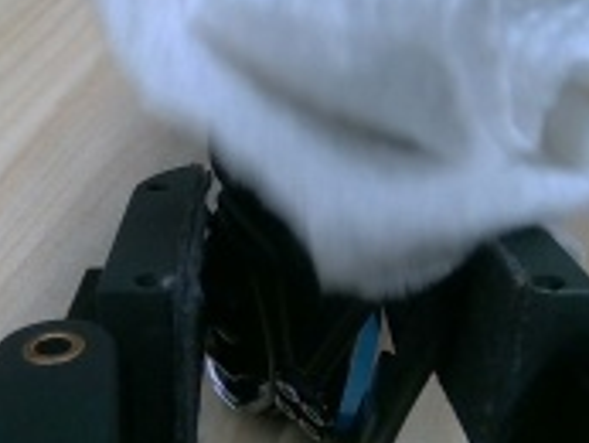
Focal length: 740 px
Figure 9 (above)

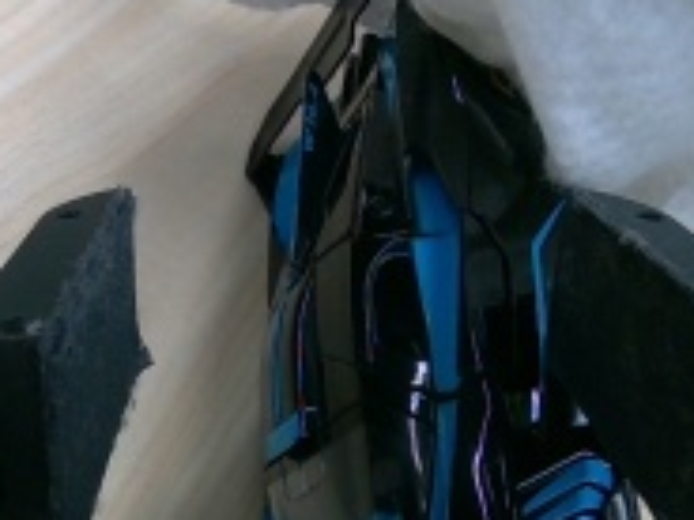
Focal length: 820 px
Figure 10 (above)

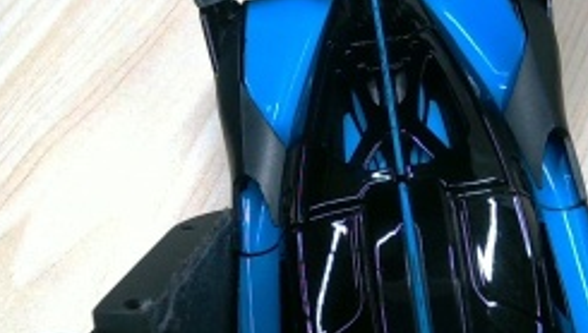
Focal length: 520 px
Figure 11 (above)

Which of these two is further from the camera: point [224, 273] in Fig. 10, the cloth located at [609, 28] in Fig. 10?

Point [224, 273] in Fig. 10 is deeper.

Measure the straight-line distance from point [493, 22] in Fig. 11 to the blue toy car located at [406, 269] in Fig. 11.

Estimated: 1.8 inches.

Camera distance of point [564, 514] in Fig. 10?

3.4 inches, roughly.

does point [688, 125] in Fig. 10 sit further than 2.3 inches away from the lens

Yes

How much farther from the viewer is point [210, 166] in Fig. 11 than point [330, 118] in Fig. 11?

1.6 inches.

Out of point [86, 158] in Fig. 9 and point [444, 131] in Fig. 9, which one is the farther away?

Point [86, 158] in Fig. 9 is more distant.

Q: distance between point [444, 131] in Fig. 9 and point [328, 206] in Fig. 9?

Looks like 0.5 inches.

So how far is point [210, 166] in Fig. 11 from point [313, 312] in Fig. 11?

Around 2.4 inches.

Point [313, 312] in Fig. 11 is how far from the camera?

Maybe 3.2 inches.

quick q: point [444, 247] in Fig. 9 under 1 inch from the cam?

No

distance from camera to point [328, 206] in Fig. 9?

2.9 inches from the camera.

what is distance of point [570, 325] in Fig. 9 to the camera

Maybe 2.9 inches.

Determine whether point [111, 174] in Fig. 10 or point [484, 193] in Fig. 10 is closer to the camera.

Point [484, 193] in Fig. 10 is closest.

